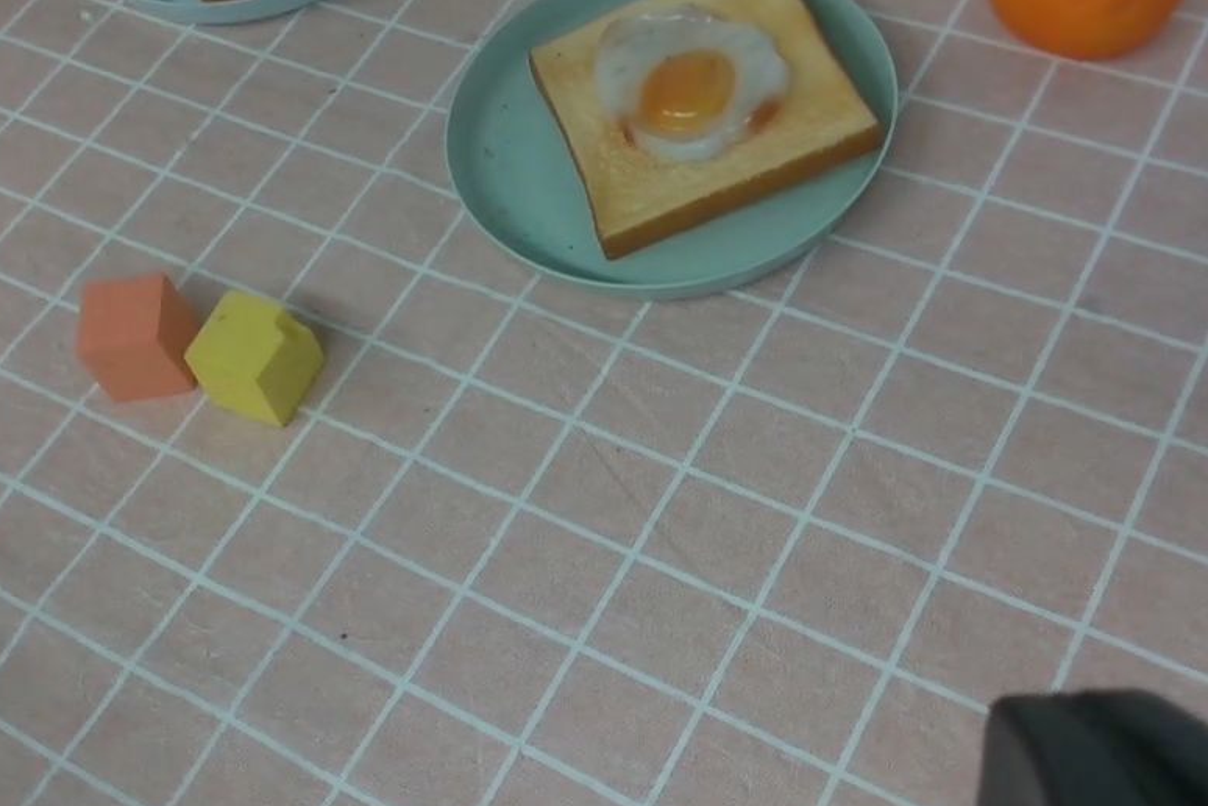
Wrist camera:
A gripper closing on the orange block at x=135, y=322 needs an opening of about 0.047 meters.
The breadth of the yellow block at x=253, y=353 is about 0.047 meters.
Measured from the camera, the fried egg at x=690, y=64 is 0.568 meters away.
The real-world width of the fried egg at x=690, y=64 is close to 0.075 meters.
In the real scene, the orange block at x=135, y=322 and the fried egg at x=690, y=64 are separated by 0.244 meters, point to point.
